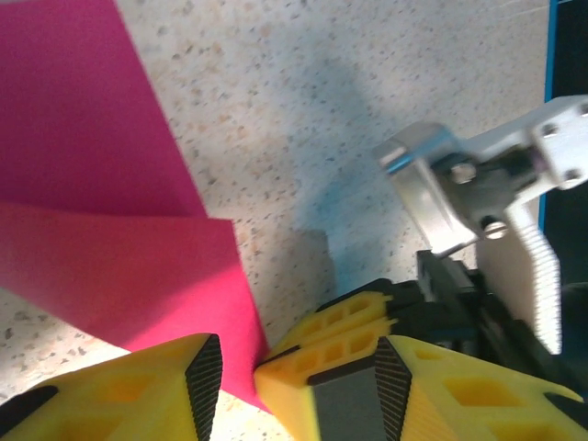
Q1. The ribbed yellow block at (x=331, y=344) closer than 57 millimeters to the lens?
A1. Nope

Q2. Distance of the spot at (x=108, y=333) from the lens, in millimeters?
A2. 111 millimeters

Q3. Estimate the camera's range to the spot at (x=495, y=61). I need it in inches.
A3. 11.9 inches

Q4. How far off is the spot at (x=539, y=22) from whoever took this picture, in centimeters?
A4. 37.5 centimeters

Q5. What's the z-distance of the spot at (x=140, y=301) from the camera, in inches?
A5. 4.6 inches

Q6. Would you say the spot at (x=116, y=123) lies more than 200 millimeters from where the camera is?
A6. Nope

